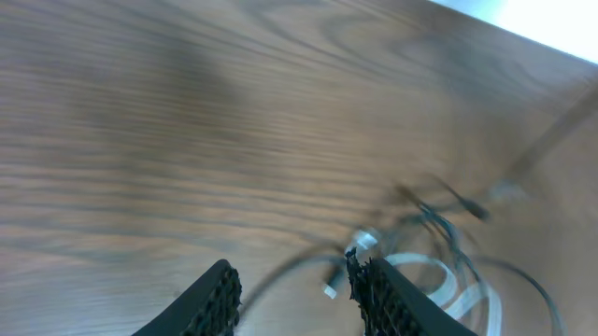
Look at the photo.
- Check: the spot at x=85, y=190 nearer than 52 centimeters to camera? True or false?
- true
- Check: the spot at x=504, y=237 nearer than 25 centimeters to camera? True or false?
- false
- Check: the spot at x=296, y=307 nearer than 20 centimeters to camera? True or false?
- false
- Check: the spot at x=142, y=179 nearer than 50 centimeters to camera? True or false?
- true
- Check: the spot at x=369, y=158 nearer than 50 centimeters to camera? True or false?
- true
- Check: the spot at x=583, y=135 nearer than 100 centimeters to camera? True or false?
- true
